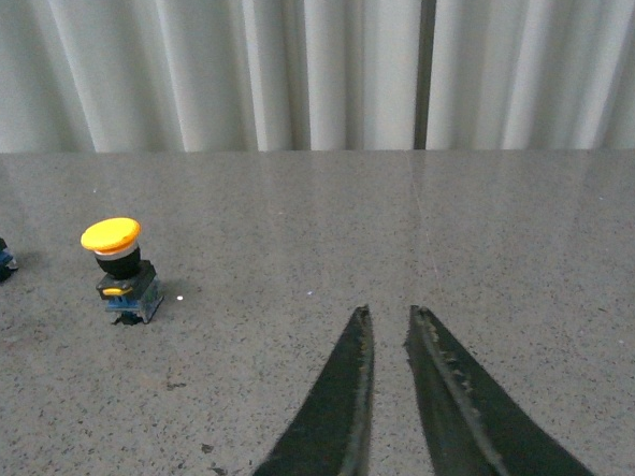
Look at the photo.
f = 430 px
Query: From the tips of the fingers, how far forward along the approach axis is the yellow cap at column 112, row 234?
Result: 17.9 cm more.
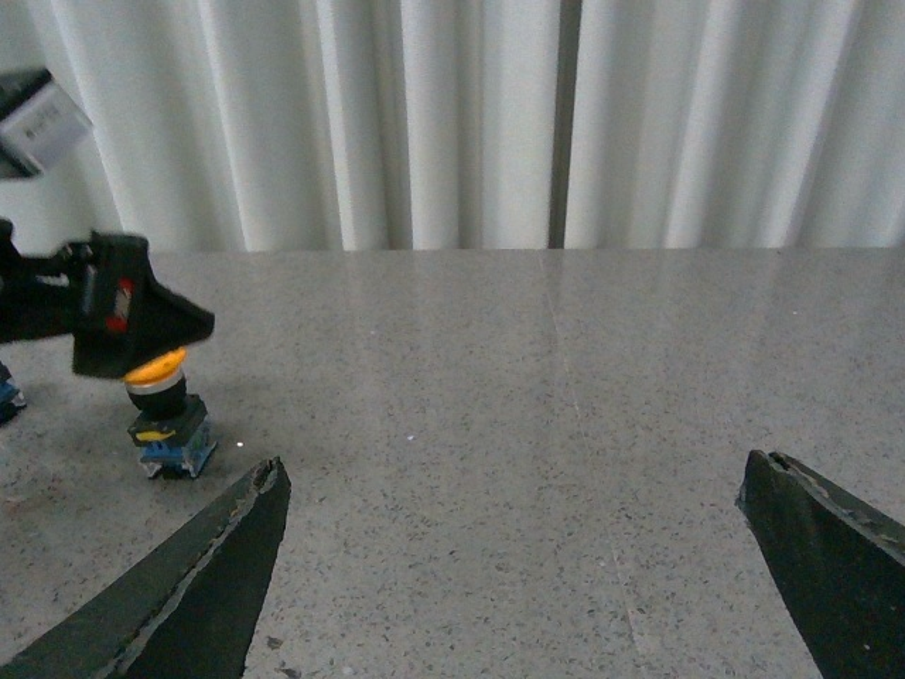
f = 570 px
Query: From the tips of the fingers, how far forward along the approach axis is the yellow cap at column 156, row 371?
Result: 17.3 cm more.
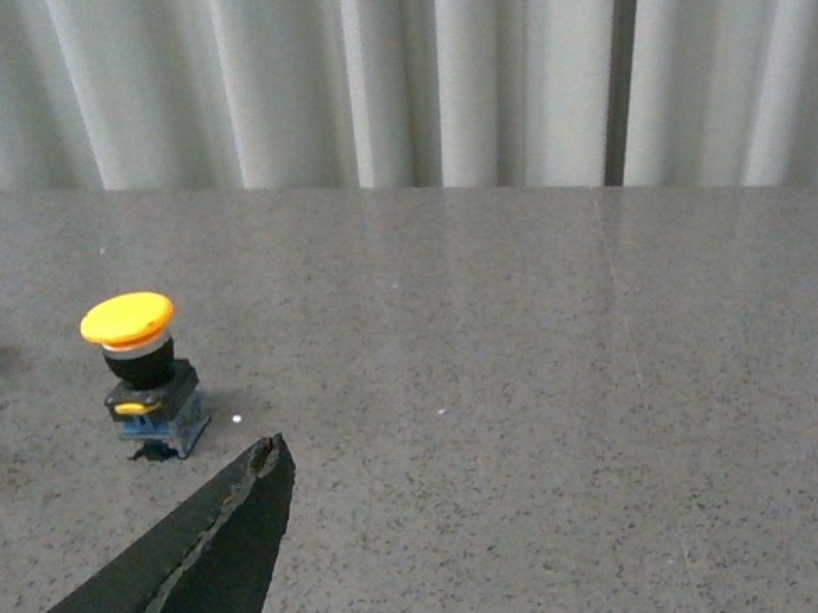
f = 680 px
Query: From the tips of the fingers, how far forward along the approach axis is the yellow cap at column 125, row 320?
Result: 17.9 cm more.
